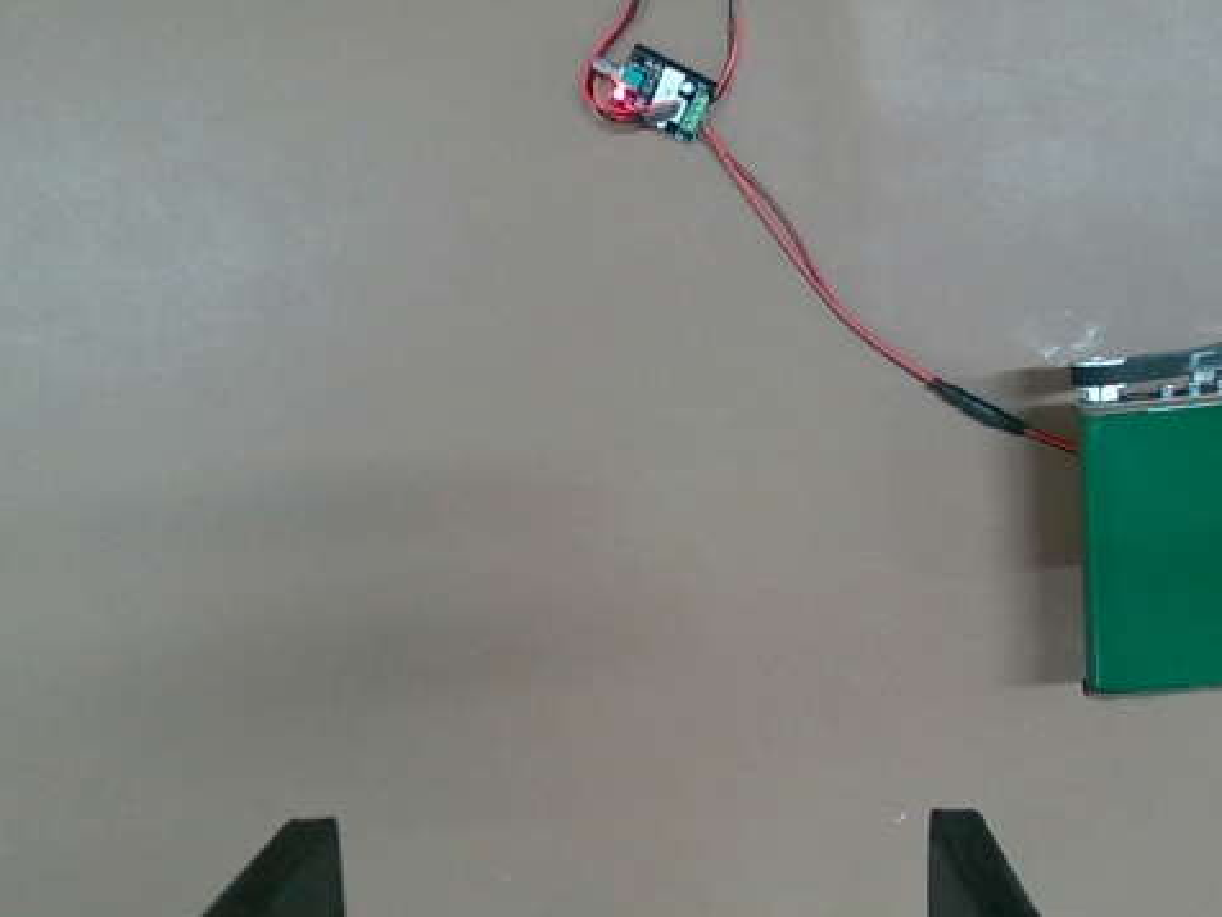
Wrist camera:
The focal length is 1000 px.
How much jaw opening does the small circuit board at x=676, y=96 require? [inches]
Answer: 1.9 in
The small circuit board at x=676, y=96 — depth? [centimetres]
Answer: 52.7 cm
